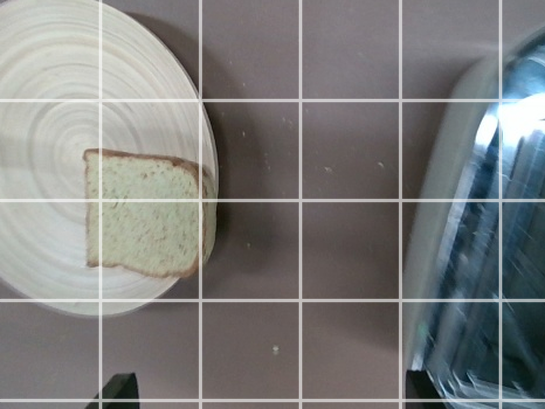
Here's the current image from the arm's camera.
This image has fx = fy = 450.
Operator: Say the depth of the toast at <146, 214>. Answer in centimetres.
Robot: The depth is 43.5 cm.
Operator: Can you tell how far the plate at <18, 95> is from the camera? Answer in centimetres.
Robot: The plate at <18, 95> sits about 46.4 cm away.
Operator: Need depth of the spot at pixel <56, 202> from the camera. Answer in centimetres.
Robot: 48.8 cm from the camera.
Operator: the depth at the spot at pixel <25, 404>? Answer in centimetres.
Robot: The camera is 57.1 cm from the spot at pixel <25, 404>.
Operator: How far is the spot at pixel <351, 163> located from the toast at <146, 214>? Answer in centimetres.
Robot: 19.7 cm or so.
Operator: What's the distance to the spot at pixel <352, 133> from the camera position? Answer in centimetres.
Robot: About 40.3 cm.
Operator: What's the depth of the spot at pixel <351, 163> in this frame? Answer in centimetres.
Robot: Its depth is about 40.9 cm.
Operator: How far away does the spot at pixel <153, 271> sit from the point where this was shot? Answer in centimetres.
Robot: Somewhere near 43.5 cm.
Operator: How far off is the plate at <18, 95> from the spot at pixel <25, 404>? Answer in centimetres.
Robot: It's about 37.7 cm.
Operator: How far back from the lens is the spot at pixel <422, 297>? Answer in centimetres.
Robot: It's 24.3 cm away.
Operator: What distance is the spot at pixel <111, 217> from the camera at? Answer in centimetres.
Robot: I'd say 45.0 cm.
